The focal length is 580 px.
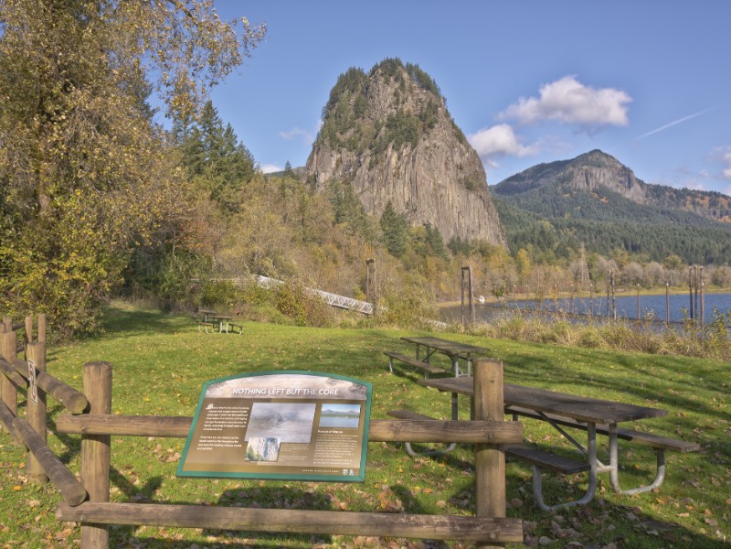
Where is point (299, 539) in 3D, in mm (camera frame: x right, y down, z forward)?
(-531, 2122, 4684)

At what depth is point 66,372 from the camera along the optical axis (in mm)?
11297

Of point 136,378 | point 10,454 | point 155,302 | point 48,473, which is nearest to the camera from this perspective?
point 48,473

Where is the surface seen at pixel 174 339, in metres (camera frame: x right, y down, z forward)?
(-5.38, 1.84, 16.41)

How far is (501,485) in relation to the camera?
3240 mm

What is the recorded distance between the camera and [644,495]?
5.53m

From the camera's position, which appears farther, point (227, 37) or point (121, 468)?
point (227, 37)

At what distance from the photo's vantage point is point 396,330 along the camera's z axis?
786 inches

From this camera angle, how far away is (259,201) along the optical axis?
4484cm

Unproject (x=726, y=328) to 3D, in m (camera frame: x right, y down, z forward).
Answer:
(9.51, 1.41, 15.37)

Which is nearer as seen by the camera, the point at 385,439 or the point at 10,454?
the point at 385,439

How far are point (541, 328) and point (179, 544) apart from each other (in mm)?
14972

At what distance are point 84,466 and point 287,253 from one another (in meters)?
33.9

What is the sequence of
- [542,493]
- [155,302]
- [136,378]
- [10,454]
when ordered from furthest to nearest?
[155,302] → [136,378] → [10,454] → [542,493]

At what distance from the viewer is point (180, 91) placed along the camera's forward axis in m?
14.9

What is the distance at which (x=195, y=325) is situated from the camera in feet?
71.5

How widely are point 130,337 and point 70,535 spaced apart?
12.9m

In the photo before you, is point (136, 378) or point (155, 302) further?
point (155, 302)

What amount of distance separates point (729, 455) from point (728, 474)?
75cm

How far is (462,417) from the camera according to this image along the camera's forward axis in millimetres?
8273

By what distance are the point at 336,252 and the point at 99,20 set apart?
52.9m

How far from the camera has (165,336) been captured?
1758 cm

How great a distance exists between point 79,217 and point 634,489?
1325 cm
